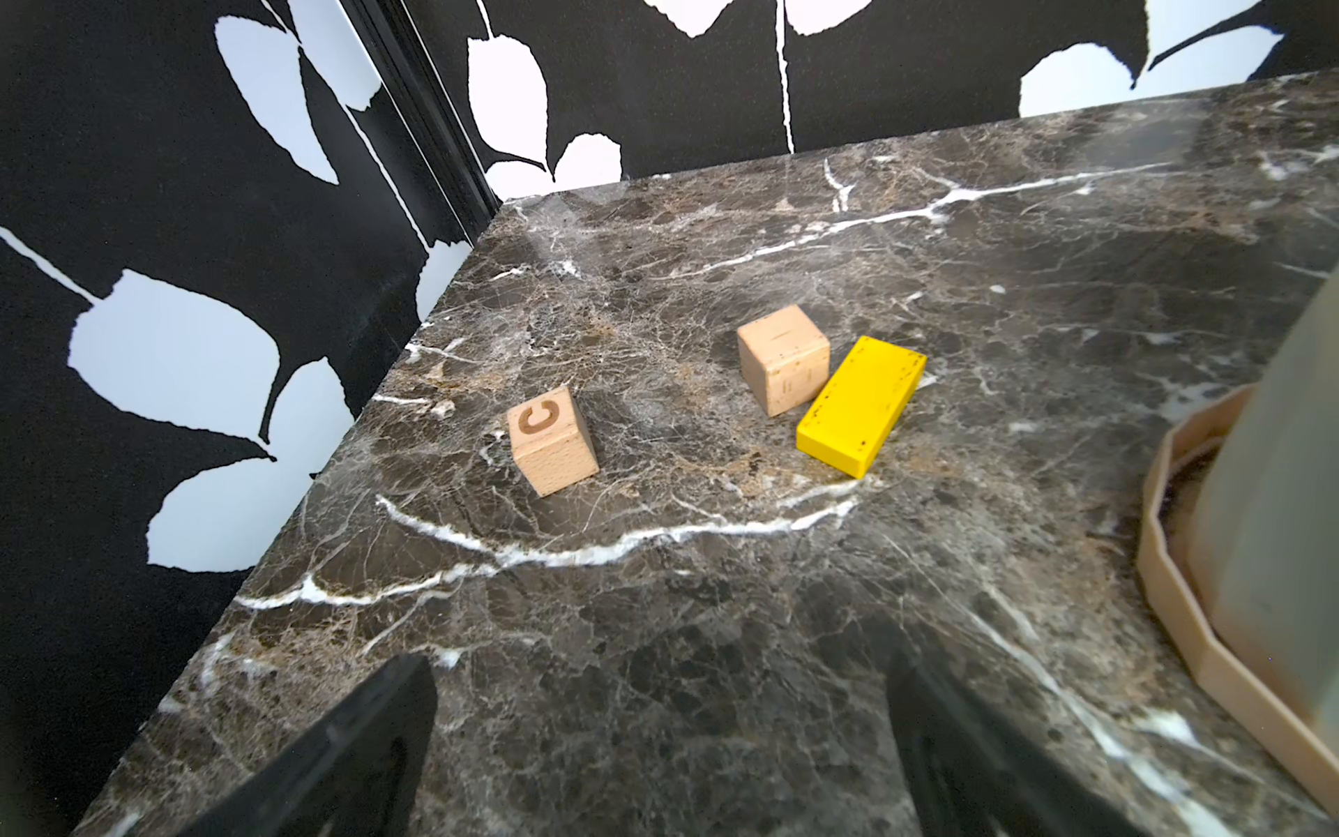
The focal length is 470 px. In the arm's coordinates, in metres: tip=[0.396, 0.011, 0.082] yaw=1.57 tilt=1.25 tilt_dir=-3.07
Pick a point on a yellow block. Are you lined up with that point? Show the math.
Yellow block: pixel (848, 423)
Spot straight below the gripper: (705, 744)
Error right in the image ≈ 0.066 m
Error up in the image ≈ 0.093 m
Image right, in the arm's axes = (cos(yaw), sin(yaw)) = (cos(1.57), sin(1.57)) = (0.001, 1.000)
Image up, in the arm's axes = (-sin(yaw), cos(yaw)) = (-1.000, 0.001)
Move = error right · image right + error up · image up = 0.066 · (0.001, 1.000) + 0.093 · (-1.000, 0.001) = (-0.093, 0.066) m
Target = tip + move = (0.396, 0.011) + (-0.093, 0.066) = (0.303, 0.077) m
Distance to move = √((-0.093)² + 0.066²) = 0.114 m
Lined up (within 0.02 m)? 0.114 ≥ 0.02, so no
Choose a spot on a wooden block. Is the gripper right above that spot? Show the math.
Wooden block: pixel (551, 437)
Spot straight below the gripper: (705, 744)
Error right in the image ≈ -0.053 m
Error up in the image ≈ 0.097 m
Image right, in the arm's axes = (cos(yaw), sin(yaw)) = (cos(1.57), sin(1.57)) = (0.001, 1.000)
Image up, in the arm's axes = (-sin(yaw), cos(yaw)) = (-1.000, 0.001)
Move = error right · image right + error up · image up = -0.053 · (0.001, 1.000) + 0.097 · (-1.000, 0.001) = (-0.097, -0.053) m
Target = tip + move = (0.396, 0.011) + (-0.097, -0.053) = (0.299, -0.042) m
Distance to move = √((-0.097)² + (-0.053)²) = 0.111 m
Lined up (within 0.02 m)? 0.111 ≥ 0.02, so no
